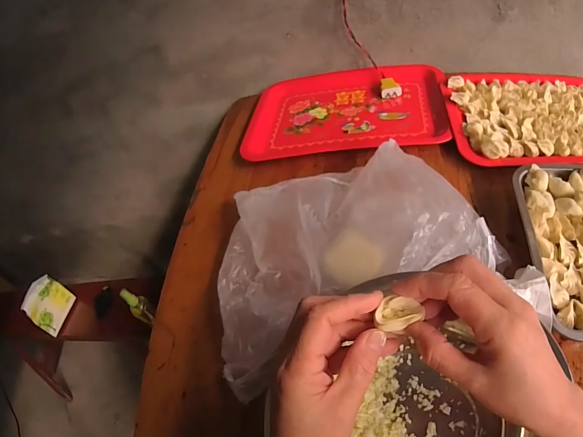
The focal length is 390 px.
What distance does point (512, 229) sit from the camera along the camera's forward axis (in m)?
0.455

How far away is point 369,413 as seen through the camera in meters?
0.349

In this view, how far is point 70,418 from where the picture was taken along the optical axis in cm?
121.2

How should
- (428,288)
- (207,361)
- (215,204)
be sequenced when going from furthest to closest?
1. (215,204)
2. (207,361)
3. (428,288)

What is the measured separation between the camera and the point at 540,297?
313 mm

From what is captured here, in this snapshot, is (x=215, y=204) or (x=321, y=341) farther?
(x=215, y=204)

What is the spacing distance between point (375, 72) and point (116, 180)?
841mm

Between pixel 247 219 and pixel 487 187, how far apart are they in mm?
340

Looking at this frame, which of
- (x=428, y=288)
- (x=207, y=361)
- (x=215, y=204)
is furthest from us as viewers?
(x=215, y=204)

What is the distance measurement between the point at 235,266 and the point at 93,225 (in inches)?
41.83

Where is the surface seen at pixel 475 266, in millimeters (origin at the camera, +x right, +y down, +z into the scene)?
(113, 28, 216)

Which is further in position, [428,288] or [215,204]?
[215,204]

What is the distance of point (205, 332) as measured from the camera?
491 millimetres

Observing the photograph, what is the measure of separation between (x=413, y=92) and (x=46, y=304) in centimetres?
98.6

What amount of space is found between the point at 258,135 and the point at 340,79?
227mm

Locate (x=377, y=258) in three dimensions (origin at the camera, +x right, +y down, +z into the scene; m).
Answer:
(0.103, 0.049, 0.453)

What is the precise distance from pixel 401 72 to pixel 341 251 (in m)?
0.460

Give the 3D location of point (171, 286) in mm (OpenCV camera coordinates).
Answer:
(-187, 96, 566)

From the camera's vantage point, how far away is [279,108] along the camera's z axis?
2.513 ft

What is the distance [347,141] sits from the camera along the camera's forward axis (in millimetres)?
644

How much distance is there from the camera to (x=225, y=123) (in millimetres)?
813

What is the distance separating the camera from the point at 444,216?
421mm
